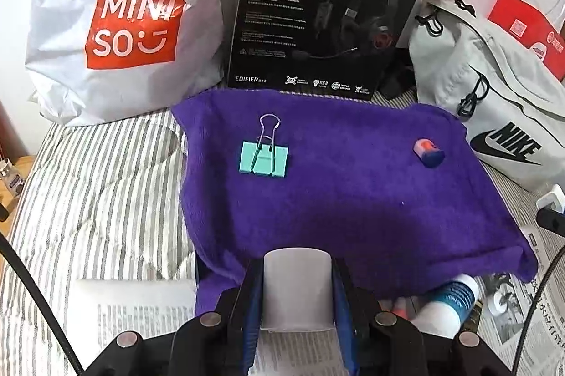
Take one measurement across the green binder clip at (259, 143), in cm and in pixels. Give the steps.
Real size ≈ 3.8 cm
Endpoints: (245, 141), (287, 147)
Size in pixels = √((287 − 245)² + (147 − 141)²) = 42 px
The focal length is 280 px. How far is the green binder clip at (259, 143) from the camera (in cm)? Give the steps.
Distance = focal length × real size / size in pixels = 280 × 3.8 / 42 = 25.3 cm
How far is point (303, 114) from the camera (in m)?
0.293
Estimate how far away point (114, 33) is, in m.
0.167
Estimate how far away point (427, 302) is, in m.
0.191
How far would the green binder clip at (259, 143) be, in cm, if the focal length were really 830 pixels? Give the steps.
Distance = focal length × real size / size in pixels = 830 × 3.8 / 42 = 75.1 cm
